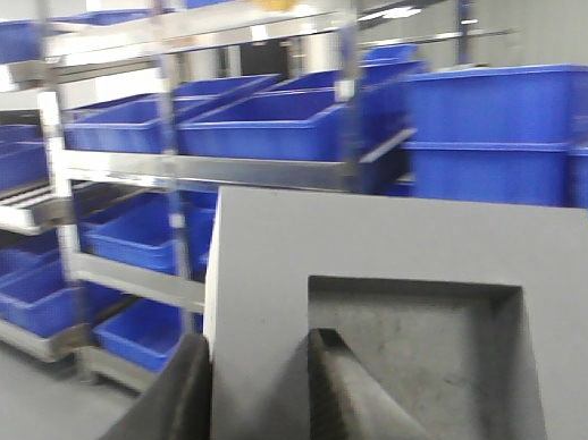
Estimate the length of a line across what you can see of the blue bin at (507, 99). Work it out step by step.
True size ≈ 15.4 cm
Endpoints: (507, 68), (507, 142)
Size in pixels = 142 - 68 = 74 px
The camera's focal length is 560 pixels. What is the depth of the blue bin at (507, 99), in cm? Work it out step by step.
Distance = focal length * true size / size in pixels = 560 * 15.4 / 74 = 116.5 cm
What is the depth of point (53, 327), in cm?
246.7
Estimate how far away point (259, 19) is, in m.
1.460
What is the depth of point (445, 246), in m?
0.180
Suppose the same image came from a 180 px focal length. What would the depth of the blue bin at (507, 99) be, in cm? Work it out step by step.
Distance = focal length * true size / size in pixels = 180 * 15.4 / 74 = 37.5 cm
